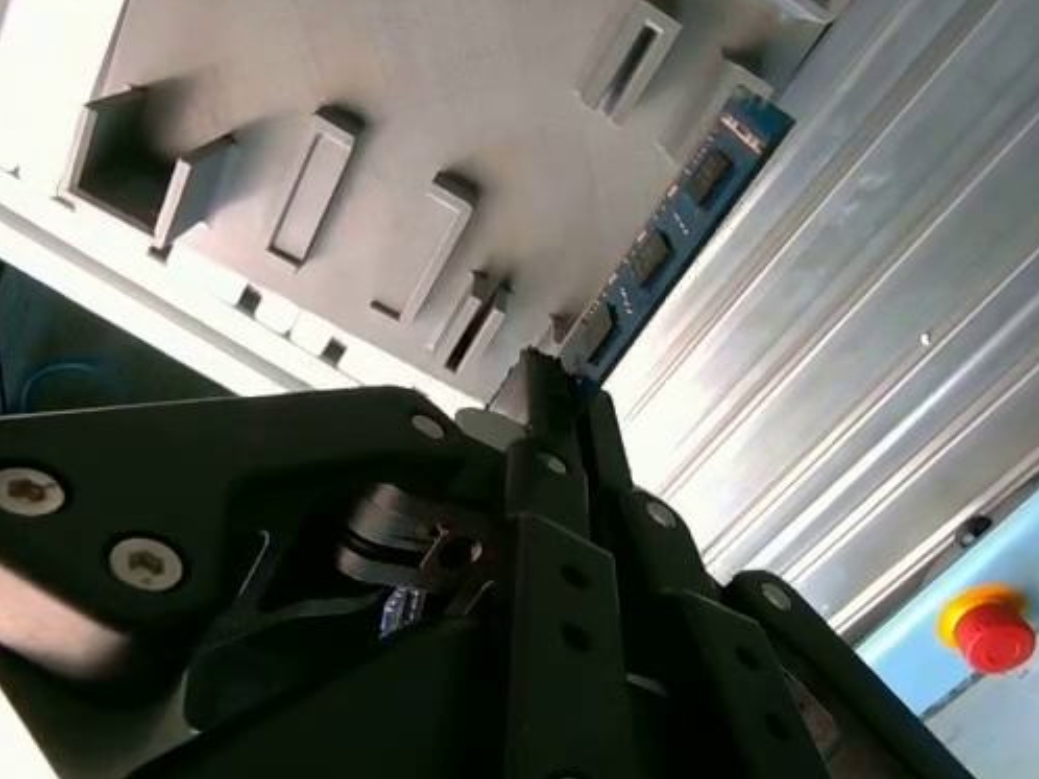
Set the gripper width for the red button: how wide is it?
A) 3.3 cm
B) 1.6 cm
A)

Depth check: which is nearer the camera, the fixture plate or the red button?
A) the red button
B) the fixture plate
B)

Tell me the distance from the viewpoint to the ribbed metal table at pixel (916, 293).
A) 17.5 cm
B) 32.1 cm
B)

